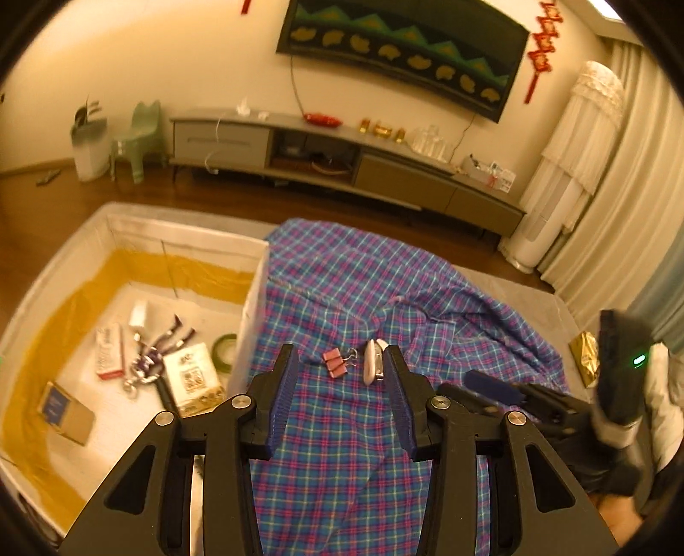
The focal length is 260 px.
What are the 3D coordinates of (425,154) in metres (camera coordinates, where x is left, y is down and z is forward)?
(-0.530, -0.782, 1.397)

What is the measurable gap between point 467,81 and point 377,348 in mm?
1654

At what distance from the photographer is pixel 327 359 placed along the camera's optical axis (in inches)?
11.87

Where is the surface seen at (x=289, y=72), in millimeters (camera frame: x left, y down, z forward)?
(288, -1265, 1182)

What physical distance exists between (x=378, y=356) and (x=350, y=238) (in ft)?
0.77

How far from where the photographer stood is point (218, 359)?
0.26 meters

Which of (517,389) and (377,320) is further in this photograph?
(377,320)

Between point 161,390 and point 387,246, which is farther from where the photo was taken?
point 387,246

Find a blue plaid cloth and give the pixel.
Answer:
(385, 300)

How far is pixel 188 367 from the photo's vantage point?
22.9 centimetres

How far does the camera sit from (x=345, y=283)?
0.41 metres

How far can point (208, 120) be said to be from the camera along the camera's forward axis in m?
1.09

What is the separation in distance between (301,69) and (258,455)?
1739mm

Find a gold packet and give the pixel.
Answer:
(586,355)

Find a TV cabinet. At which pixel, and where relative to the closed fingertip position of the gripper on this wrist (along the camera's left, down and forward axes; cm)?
[342, 167], offset (-2.9, -72.1, 132.0)

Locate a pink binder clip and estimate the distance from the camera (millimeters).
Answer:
(338, 362), 297 millimeters

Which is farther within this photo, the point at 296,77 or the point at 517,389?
the point at 296,77

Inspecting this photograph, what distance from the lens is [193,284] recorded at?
0.29m

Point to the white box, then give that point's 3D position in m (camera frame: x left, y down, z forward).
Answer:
[252, 300], at (0.068, 0.013, 0.204)

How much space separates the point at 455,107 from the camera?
1.30 m

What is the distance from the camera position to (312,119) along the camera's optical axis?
1272 millimetres

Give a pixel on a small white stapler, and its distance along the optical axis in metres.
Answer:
(373, 362), 0.294 metres

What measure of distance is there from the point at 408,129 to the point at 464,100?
1.407ft
